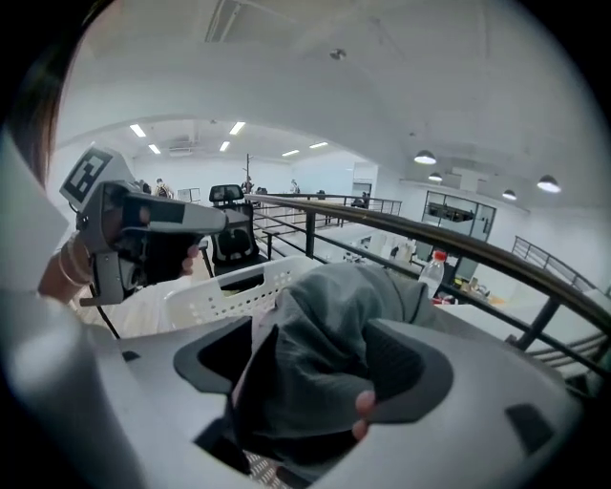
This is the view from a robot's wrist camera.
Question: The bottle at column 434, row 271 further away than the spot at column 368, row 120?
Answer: No

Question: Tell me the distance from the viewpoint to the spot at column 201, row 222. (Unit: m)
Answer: About 0.127 metres

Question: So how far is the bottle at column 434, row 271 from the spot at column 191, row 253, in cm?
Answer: About 54.4 centimetres

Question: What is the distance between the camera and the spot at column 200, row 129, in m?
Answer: About 3.484 metres

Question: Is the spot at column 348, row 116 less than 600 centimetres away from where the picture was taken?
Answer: Yes

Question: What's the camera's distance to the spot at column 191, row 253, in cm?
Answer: About 15.0 centimetres

